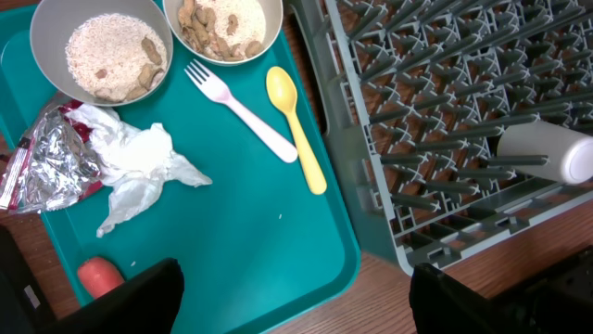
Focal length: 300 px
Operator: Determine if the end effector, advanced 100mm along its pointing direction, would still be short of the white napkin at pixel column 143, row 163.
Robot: yes
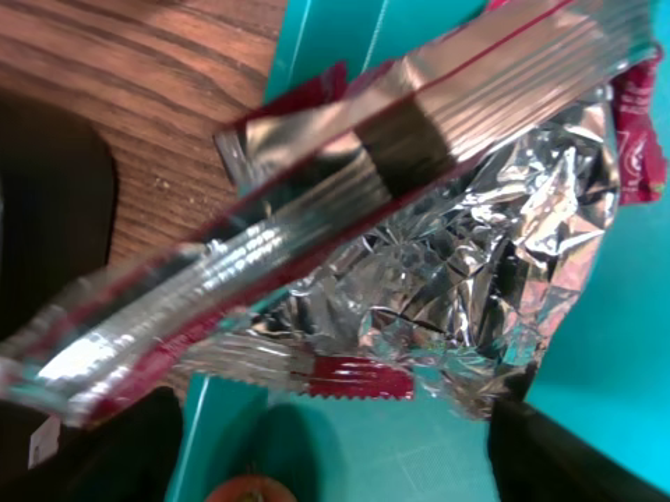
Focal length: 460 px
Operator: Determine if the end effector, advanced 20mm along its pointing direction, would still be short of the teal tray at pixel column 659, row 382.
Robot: no
